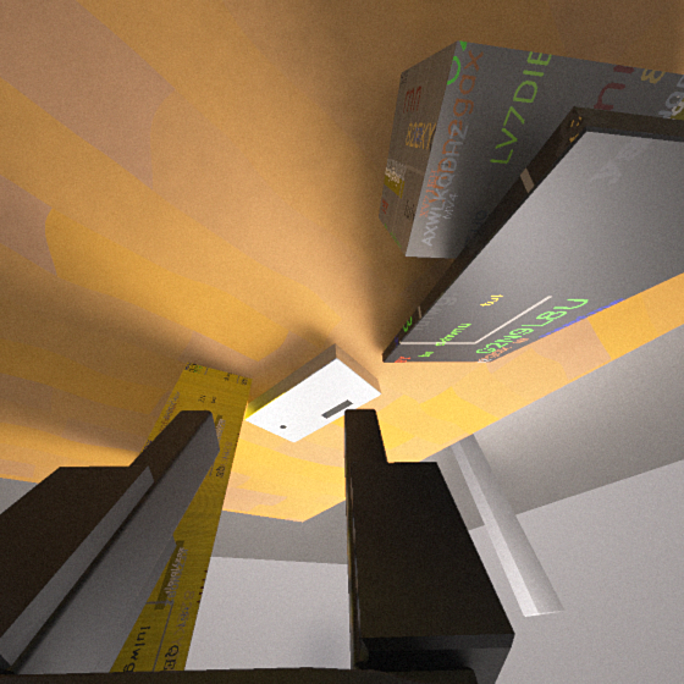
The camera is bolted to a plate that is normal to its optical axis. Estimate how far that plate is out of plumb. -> About 49 degrees
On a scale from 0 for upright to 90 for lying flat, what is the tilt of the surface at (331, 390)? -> About 90 degrees
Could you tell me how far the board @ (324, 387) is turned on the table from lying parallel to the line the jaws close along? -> About 40 degrees
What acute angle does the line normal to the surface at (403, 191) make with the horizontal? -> About 0 degrees
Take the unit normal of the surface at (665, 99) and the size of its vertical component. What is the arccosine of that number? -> About 0 degrees
